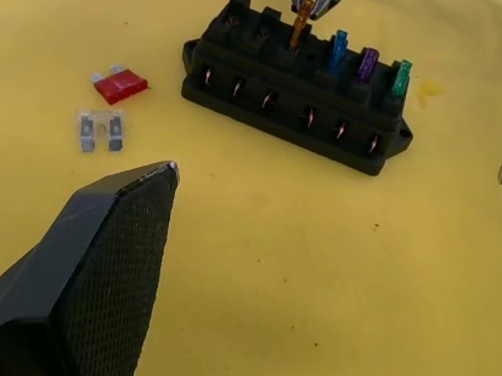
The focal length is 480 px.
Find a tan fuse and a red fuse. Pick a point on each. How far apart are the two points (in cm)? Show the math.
Tan fuse: pixel (300, 27), depth ≈ 20.1 cm
Red fuse: pixel (118, 84), depth ≈ 20.5 cm
Gap across the image ≈ 8.1 cm
Depth gap = 20.5 − 20.1 = 0.4 cm
Straight-line distance = √(gap across the image² + depth gap²) = √(8.1² + 0.4²) = 8.1 cm
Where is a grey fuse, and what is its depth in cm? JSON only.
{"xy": [101, 132], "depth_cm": 19.5}
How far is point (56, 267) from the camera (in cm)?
6.1
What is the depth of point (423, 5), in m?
0.325
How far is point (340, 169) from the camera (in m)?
0.212
